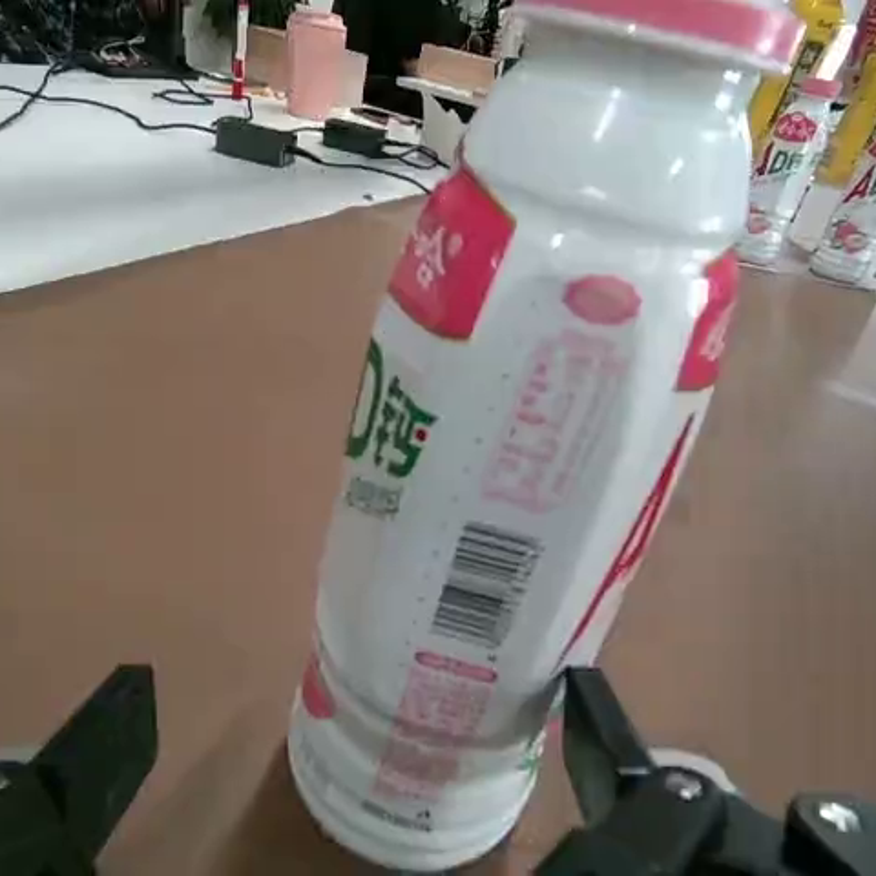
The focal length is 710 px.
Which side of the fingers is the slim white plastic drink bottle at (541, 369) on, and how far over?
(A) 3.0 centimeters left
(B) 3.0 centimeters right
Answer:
B
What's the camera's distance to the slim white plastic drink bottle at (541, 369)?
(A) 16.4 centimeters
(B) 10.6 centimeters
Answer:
B
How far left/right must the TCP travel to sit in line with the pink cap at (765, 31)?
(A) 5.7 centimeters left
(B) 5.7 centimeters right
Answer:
B
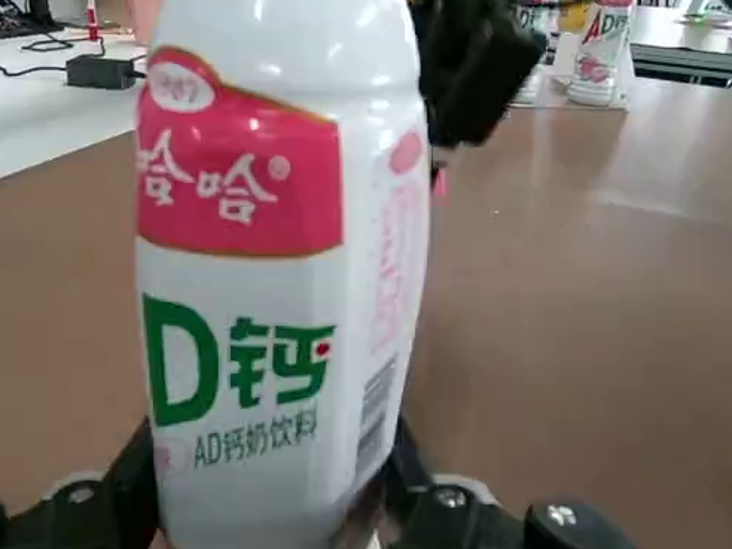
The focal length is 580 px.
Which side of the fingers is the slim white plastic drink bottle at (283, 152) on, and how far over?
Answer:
0.6 centimeters right.
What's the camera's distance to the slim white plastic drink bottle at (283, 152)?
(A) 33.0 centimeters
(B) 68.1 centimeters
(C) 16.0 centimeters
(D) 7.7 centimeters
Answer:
D
